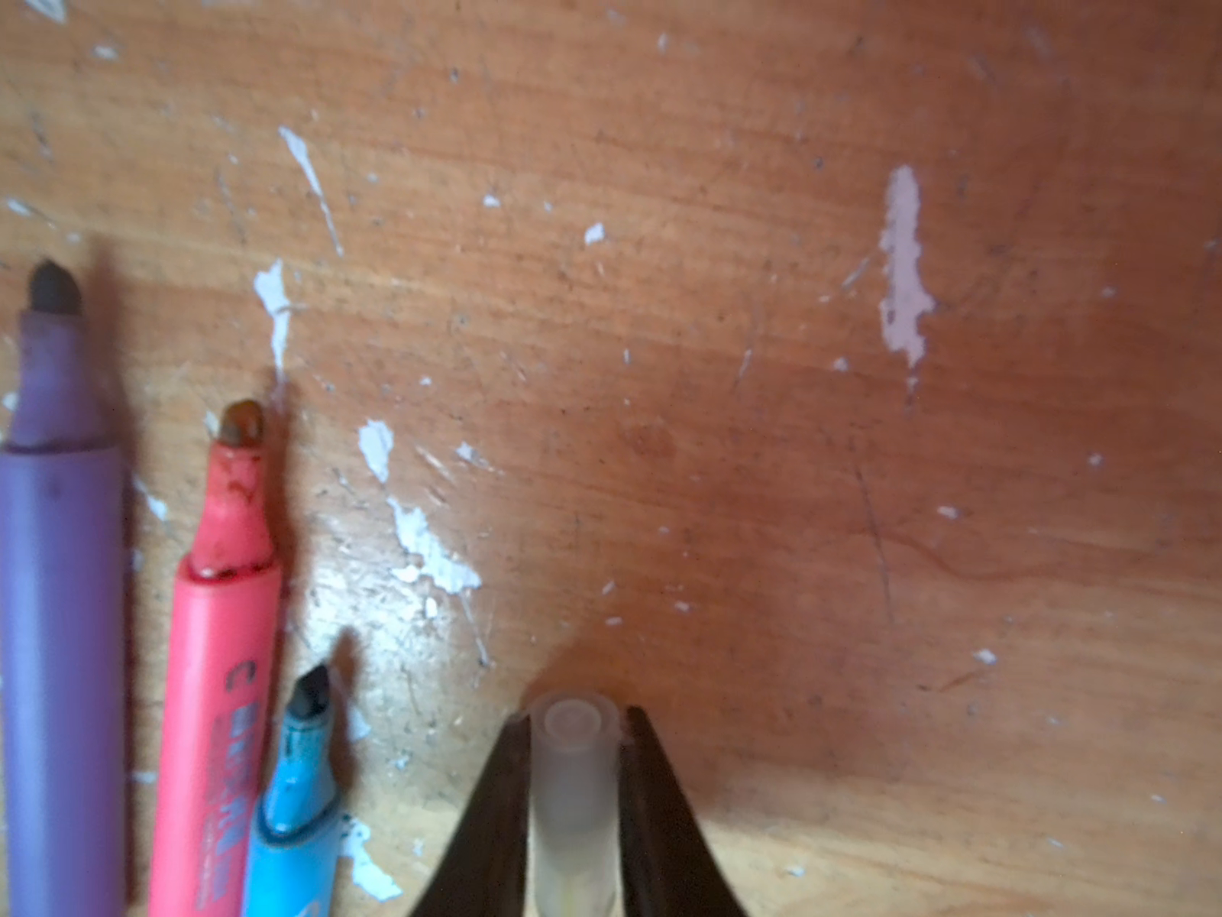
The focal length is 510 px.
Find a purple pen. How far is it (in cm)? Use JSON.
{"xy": [55, 466], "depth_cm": 7.8}
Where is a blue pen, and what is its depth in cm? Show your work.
Pixel: (299, 823)
Edges: (267, 788), (340, 799)
Size in pixels = √((340 - 267)² + (799 - 788)²) = 74 px
Real size ≈ 1.3 cm
Depth = focal length · real size / size in pixels = 510 · 1.3 / 74 = 9.0 cm
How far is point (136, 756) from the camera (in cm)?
10.0
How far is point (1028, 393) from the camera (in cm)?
8.5
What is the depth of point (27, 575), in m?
0.08
